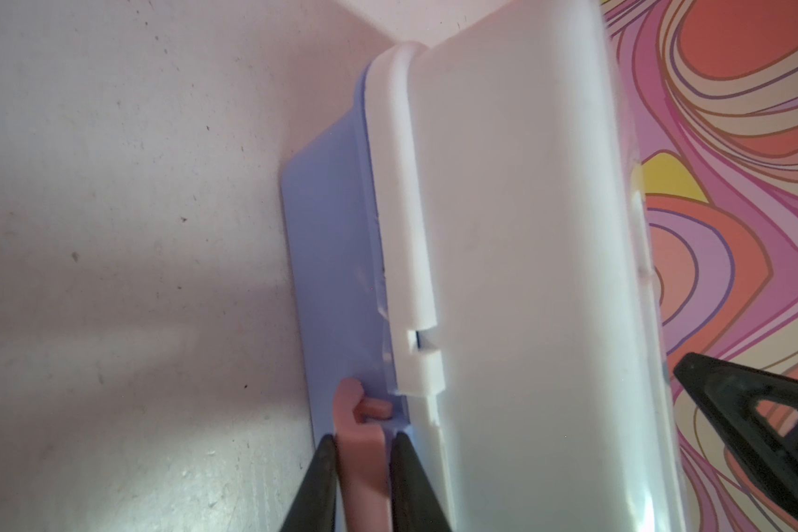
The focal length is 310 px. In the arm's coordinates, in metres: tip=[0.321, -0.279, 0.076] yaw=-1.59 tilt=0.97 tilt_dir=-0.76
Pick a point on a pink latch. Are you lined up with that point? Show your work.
Pink latch: pixel (358, 491)
Going straight down, the gripper lands at: (359, 457)
Error right in the image ≈ -0.007 m
Error up in the image ≈ -0.004 m
Image right, in the arm's axes = (cos(yaw), sin(yaw)) = (cos(-1.59), sin(-1.59)) = (-0.019, -1.000)
Image up, in the arm's axes = (-sin(yaw), cos(yaw)) = (1.000, -0.019)
Move = error right × image right + error up × image up = -0.007 × (-0.019, -1.000) + (-0.004) × (1.000, -0.019) = (-0.004, 0.007) m
New position = tip + move = (0.321, -0.279) + (-0.004, 0.007) = (0.317, -0.272) m
Distance to move = √((-0.004)² + 0.007²) = 0.008 m
Lined up (within 0.02 m)? 0.008 < 0.02, so yes
